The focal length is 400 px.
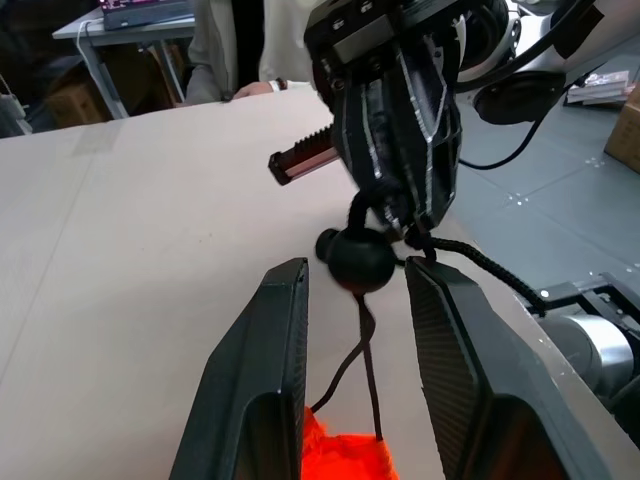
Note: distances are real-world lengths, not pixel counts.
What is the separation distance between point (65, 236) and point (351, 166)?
39.1 cm

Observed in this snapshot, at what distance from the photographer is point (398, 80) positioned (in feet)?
0.37

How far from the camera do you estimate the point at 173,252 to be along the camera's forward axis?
1.184 feet

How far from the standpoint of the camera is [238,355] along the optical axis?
2.59 inches

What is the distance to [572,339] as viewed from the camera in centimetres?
39.0

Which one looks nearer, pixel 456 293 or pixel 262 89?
pixel 456 293

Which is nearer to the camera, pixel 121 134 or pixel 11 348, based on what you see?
pixel 11 348

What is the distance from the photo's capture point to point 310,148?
196mm

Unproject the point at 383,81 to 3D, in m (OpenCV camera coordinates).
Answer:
(0.019, -0.048, 0.119)

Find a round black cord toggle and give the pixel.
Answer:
[355,258]

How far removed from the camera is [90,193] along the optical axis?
0.45 metres

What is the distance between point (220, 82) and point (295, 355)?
3.245 ft

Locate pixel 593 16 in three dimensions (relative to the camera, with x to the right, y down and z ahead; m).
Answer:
(0.165, -0.136, 0.237)

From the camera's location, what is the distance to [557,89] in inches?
10.54

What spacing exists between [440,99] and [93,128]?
0.62 m

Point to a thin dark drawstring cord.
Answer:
(369,375)

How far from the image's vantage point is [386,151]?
0.335 ft

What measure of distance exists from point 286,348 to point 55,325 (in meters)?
0.32

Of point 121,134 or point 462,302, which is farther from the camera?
point 121,134
